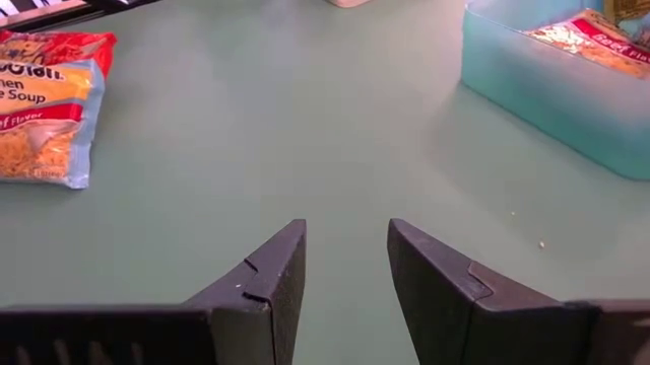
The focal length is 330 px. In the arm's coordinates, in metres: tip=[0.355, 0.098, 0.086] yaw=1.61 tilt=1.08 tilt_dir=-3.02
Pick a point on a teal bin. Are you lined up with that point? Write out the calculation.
Teal bin: at (579, 99)
Going straight down, the gripper lands at: (369, 330)
Gap right in the image ≈ 0.156 m
Gap up in the image ≈ 0.133 m
Image right, in the arm's axes = (cos(yaw), sin(yaw)) = (cos(1.61), sin(1.61)) = (-0.039, 0.999)
Image up, in the arm's axes = (-sin(yaw), cos(yaw)) = (-0.999, -0.039)
Move = gap right · image right + gap up · image up = 0.156 · (-0.039, 0.999) + 0.133 · (-0.999, -0.039) = (-0.139, 0.151) m
New position = tip + move = (0.355, 0.098) + (-0.139, 0.151) = (0.216, 0.249) m
Length of the move = √((-0.139)² + 0.151²) = 0.205 m
Lined up (within 0.02 m)? 0.205 ≥ 0.02, so no
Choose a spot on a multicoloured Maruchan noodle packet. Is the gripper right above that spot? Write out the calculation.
Multicoloured Maruchan noodle packet: at (51, 94)
Going straight down, the gripper lands at: (369, 330)
Gap right in the image ≈ -0.246 m
Gap up in the image ≈ 0.180 m
Image right, in the arm's axes = (cos(yaw), sin(yaw)) = (cos(1.61), sin(1.61)) = (-0.039, 0.999)
Image up, in the arm's axes = (-sin(yaw), cos(yaw)) = (-0.999, -0.039)
Move = gap right · image right + gap up · image up = -0.246 · (-0.039, 0.999) + 0.180 · (-0.999, -0.039) = (-0.170, -0.253) m
New position = tip + move = (0.355, 0.098) + (-0.170, -0.253) = (0.185, -0.155) m
Length of the move = √((-0.170)² + (-0.253)²) = 0.305 m
Lined up (within 0.02 m)? 0.305 ≥ 0.02, so no
